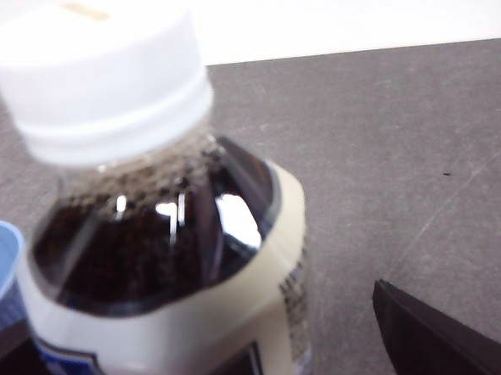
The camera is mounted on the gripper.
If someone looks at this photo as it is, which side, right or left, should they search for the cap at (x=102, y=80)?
left
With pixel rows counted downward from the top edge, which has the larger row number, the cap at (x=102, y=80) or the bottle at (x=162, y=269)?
the bottle
